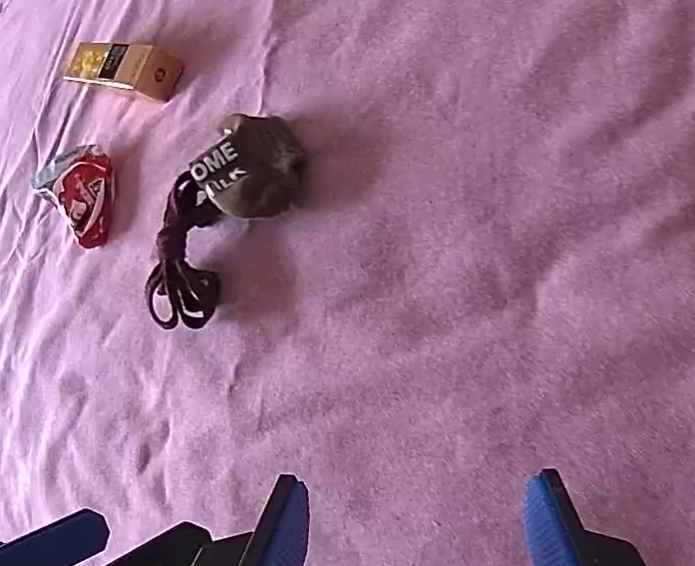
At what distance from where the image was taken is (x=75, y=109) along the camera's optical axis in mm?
529

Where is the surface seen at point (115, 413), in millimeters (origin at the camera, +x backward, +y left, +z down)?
(-398, 163, 87)

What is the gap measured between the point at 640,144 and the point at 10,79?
715 mm

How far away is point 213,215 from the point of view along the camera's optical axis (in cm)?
37.5

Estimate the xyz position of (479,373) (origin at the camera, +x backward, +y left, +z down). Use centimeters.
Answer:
(-26.8, -5.9, 4.0)

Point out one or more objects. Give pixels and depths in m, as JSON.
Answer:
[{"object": "bag", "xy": [251, 165], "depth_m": 0.343}, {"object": "box", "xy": [124, 67], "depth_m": 0.435}, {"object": "wrapper", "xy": [81, 189], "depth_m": 0.448}]

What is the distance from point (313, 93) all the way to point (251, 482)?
22.9 centimetres

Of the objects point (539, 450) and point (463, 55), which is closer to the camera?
point (539, 450)

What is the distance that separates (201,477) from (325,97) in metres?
0.23

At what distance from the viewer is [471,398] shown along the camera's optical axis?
26.7 centimetres

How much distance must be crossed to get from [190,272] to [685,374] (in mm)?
271

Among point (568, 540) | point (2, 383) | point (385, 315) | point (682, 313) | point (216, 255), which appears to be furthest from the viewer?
point (2, 383)

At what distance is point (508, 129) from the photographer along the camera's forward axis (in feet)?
0.95

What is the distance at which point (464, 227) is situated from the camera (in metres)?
0.29

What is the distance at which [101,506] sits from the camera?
1.284ft

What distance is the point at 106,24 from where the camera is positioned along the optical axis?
54.3 centimetres

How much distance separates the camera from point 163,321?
351 millimetres

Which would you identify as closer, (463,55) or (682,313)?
(682,313)
